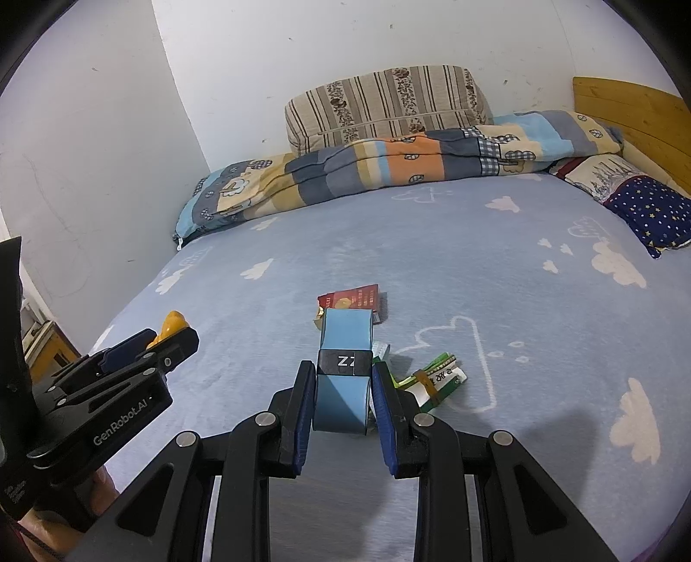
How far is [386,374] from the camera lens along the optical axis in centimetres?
11.0

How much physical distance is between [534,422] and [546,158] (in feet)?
2.61

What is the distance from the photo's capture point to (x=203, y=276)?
646mm

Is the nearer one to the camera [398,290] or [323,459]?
[323,459]

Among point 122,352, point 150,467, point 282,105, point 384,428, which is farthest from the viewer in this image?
point 282,105

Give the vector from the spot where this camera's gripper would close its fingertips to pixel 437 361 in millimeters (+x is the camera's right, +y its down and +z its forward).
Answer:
(94, 25, 115)

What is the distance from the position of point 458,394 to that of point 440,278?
19.1 centimetres

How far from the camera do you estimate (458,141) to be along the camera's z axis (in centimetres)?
62.9

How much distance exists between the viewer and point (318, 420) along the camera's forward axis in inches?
4.36

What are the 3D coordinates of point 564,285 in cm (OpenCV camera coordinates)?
(32.1, -2.0, 27.9)

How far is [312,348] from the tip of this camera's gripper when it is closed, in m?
0.21

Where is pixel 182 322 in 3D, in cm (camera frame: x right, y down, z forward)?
(-11.2, 1.6, 16.4)

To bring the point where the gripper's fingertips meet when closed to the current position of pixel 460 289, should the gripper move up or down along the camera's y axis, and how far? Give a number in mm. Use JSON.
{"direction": "up", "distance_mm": 49}

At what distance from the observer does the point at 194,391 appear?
1.067 ft

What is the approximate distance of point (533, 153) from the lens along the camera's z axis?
54.6cm

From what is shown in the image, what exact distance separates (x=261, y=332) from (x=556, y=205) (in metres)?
0.69

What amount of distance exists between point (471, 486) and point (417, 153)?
79.9 centimetres

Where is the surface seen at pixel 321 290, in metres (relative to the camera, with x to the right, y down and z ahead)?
(-0.030, -0.014, 0.431)

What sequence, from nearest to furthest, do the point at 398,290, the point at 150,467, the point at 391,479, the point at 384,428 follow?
the point at 150,467 < the point at 384,428 < the point at 391,479 < the point at 398,290

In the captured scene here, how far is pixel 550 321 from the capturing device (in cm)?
24.8

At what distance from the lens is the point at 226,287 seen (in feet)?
1.81

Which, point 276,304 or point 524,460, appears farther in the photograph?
point 276,304

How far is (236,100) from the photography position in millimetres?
929

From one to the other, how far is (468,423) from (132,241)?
1.11 meters

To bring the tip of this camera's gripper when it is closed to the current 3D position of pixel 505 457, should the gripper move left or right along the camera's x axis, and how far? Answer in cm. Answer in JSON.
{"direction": "right", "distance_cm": 4.6}

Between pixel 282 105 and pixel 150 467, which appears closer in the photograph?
pixel 150 467

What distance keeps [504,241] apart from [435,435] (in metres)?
0.45
